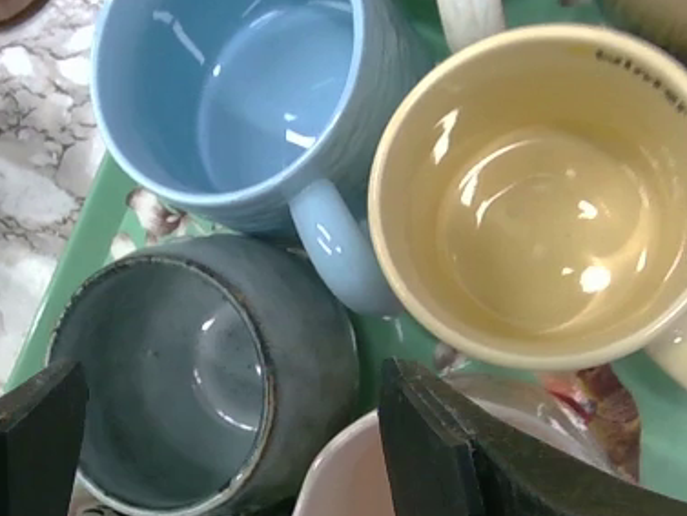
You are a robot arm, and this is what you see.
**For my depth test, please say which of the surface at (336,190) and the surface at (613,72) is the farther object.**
the surface at (336,190)

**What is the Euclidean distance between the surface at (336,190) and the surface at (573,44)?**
7.2 cm

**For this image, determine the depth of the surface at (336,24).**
28.2 cm

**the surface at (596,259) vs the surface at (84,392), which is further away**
the surface at (596,259)

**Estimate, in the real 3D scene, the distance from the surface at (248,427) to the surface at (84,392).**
14.2 cm

